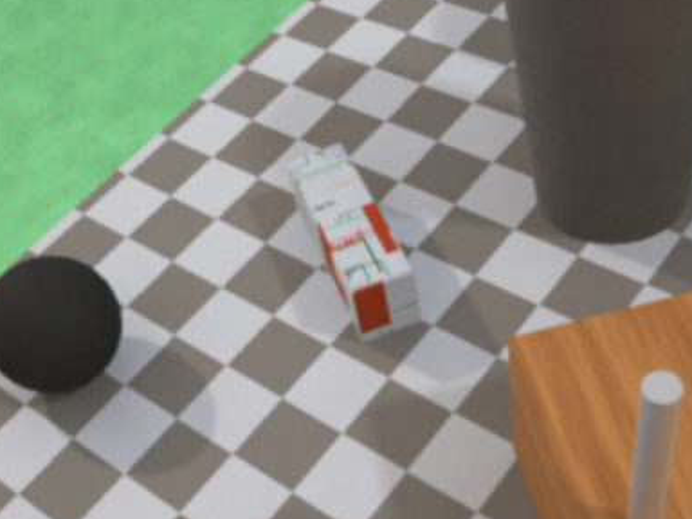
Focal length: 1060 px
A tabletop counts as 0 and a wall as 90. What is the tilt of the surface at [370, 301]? 90 degrees.
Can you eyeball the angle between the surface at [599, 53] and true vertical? 6 degrees.
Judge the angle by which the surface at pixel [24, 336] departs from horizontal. 48 degrees.
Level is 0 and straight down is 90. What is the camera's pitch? 47 degrees.
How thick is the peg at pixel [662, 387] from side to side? 0.7 cm.
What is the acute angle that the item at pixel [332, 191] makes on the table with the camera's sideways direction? 70 degrees.
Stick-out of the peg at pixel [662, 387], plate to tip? 5.3 cm.
